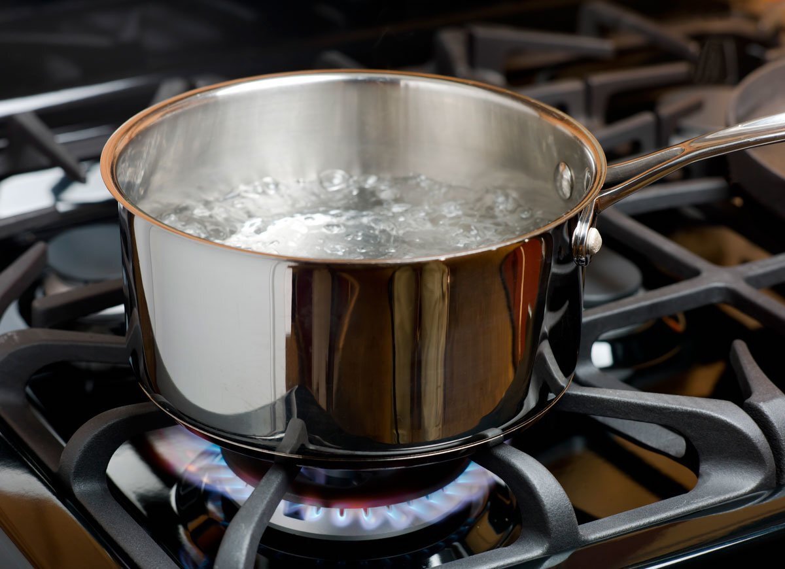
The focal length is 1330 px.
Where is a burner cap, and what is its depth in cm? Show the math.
Location: (353, 481)
Edge pixels: (233, 471), (454, 479)
Span in pixels = sqrt((454 - 233)^2 + (479 - 471)^2) = 221 px
True span: about 8.6 cm
Distance from the camera = focal length * true span / span in pixels = 1330 * 8.6 / 221 = 51.8 cm
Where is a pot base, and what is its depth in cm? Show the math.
Location: (362, 456)
Edge pixels: (161, 409), (560, 397)
Span in pixels = sqrt((560 - 161)^2 + (409 - 397)^2) = 399 px
True span: about 14.2 cm
Distance from the camera = focal length * true span / span in pixels = 1330 * 14.2 / 399 = 47.3 cm
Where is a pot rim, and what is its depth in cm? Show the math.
Location: (167, 104)
Edge pixels: (101, 155), (603, 163)
Span in pixels = sqrt((603 - 101)^2 + (163 - 155)^2) = 502 px
True span: about 19.8 cm
Distance from the camera = focal length * true span / span in pixels = 1330 * 19.8 / 502 = 52.5 cm
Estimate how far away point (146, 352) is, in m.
0.49
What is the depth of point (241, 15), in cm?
81.7
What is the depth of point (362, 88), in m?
0.62
